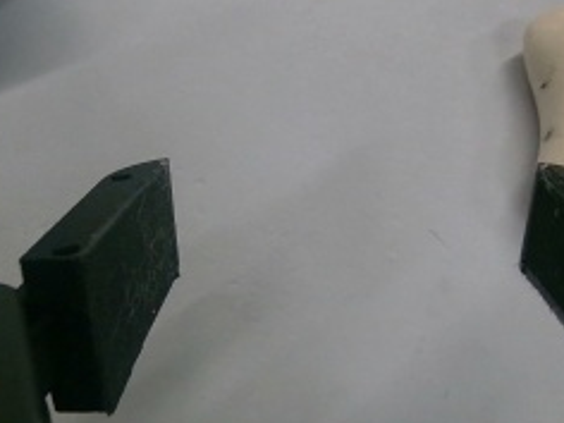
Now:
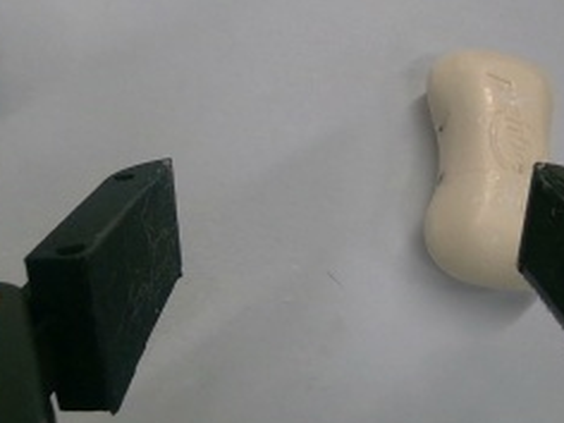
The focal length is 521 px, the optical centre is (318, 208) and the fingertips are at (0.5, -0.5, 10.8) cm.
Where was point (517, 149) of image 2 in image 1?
out of view
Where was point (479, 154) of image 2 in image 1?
out of view
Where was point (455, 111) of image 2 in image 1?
[562, 65]
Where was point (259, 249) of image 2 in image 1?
[357, 203]
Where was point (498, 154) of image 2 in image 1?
out of view
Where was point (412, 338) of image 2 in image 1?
[521, 300]
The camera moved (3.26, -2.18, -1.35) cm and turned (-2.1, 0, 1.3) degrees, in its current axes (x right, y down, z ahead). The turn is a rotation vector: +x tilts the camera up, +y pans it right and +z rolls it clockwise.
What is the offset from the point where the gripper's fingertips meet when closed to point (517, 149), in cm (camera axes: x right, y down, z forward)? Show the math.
In image 1: out of view, so can't triangulate
Estimated depth ≈ 17.7 cm
Right of the camera = (x - centre x) × depth / focal length = (517 - 318) × 17.7 / 521 = 6.8 cm
Down from the camera = (y - centre y) × depth / focal length = (149 - 208) × 17.7 / 521 = -2.0 cm
From the fingertips = (right, down, depth) - fingertips = (6.8, -2.0, 17.7) - (0.5, -0.5, 10.8) = (6.3, -1.5, 6.9) cm
Between the fingers? no
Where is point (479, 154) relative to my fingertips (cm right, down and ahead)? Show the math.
In image 1: out of view, so can't triangulate
Estimated depth ≈ 17.7 cm
Right of the camera = (x - centre x) × depth / focal length = (479 - 318) × 17.7 / 521 = 5.5 cm
Down from the camera = (y - centre y) × depth / focal length = (154 - 208) × 17.7 / 521 = -1.8 cm
From the fingertips = (right, down, depth) - fingertips = (5.5, -1.8, 17.7) - (0.5, -0.5, 10.8) = (5.0, -1.3, 6.9) cm
Between the fingers? no
